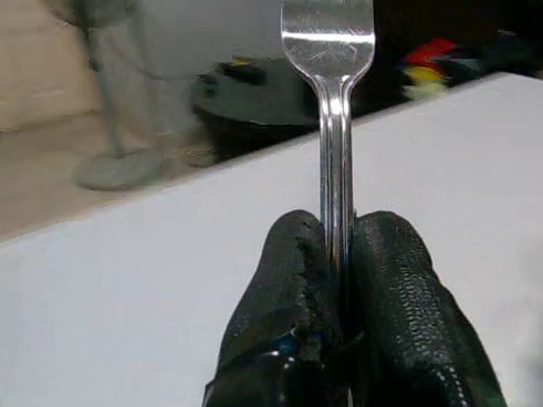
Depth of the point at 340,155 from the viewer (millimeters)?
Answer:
101 mm
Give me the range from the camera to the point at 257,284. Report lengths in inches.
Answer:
2.8 in
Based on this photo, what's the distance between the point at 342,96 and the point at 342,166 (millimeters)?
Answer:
20 mm
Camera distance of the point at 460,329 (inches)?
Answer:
2.3 in
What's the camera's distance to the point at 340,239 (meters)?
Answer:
0.090 m
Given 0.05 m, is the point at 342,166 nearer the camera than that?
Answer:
no
